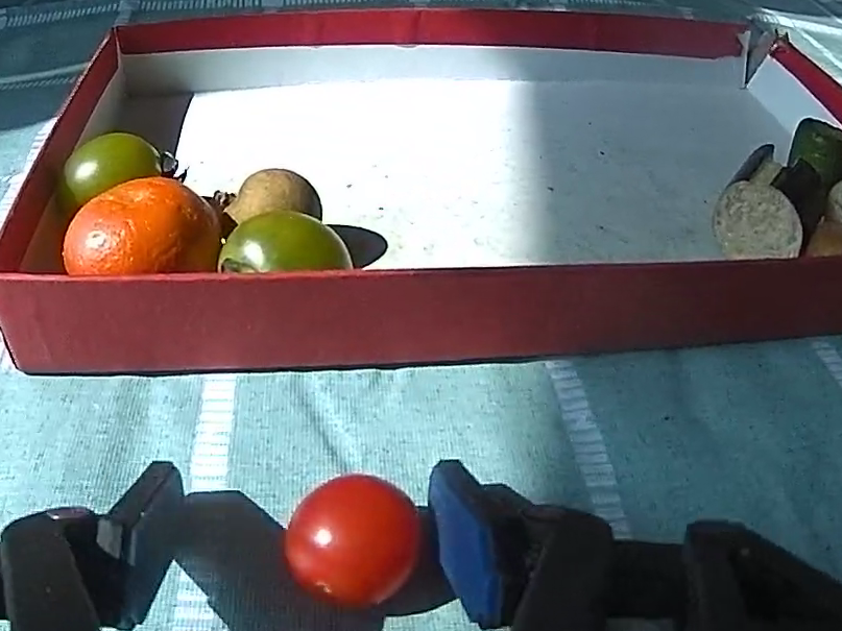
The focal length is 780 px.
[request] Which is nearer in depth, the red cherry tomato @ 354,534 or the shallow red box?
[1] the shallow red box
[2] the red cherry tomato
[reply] [2]
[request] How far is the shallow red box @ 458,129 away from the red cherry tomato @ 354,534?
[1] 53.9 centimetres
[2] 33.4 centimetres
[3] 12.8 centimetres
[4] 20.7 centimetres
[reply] [4]
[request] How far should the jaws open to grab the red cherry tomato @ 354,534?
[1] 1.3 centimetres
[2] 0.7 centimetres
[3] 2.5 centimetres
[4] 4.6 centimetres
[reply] [3]
